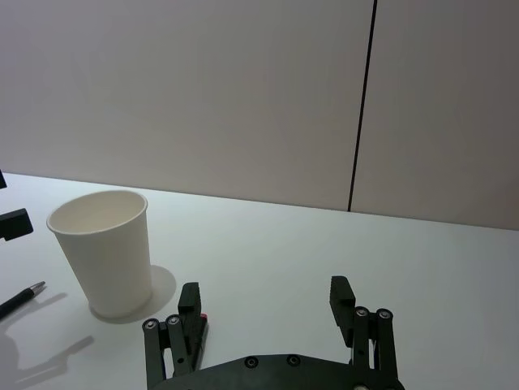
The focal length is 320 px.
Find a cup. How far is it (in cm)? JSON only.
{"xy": [106, 252], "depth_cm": 27.8}
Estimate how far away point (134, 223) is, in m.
0.296
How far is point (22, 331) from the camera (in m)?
0.327
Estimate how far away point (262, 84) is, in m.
0.463
